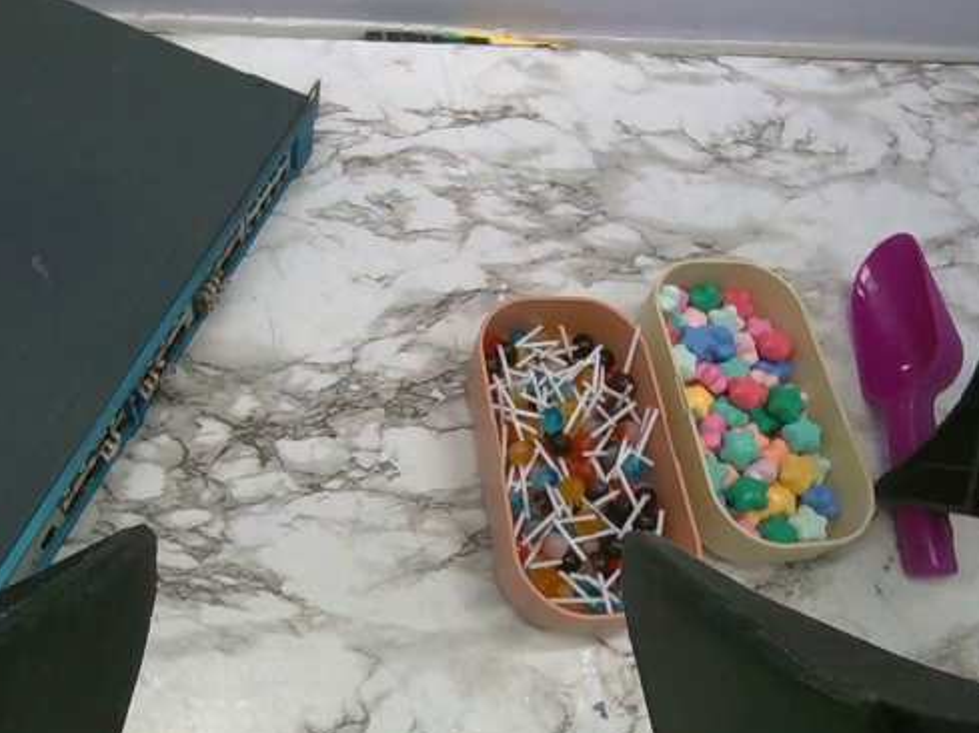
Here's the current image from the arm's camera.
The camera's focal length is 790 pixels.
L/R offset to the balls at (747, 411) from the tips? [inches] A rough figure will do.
right: 8 in

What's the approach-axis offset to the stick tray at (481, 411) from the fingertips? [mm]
217 mm

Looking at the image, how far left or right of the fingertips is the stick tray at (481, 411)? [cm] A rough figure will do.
right: 4 cm

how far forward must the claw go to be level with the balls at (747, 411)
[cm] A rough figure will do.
24 cm

